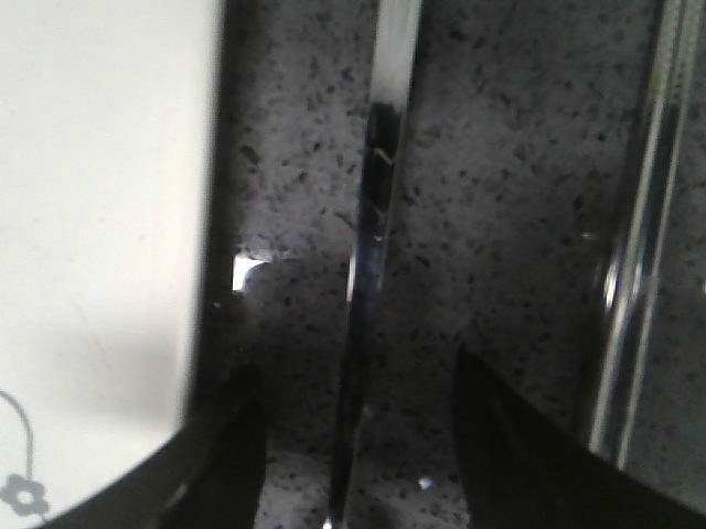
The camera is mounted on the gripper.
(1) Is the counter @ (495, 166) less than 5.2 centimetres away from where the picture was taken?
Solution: No
